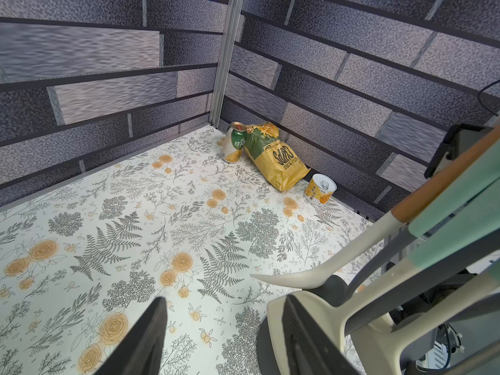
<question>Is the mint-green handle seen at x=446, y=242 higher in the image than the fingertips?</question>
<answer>Yes.</answer>
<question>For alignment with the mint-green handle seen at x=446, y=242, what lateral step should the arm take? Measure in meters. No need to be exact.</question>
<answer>Estimate: 0.15 m right.</answer>
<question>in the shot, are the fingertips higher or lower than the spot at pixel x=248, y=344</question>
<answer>The fingertips are higher in the shot.</answer>
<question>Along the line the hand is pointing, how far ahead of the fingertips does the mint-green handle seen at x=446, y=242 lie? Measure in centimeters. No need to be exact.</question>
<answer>About 5 cm.</answer>
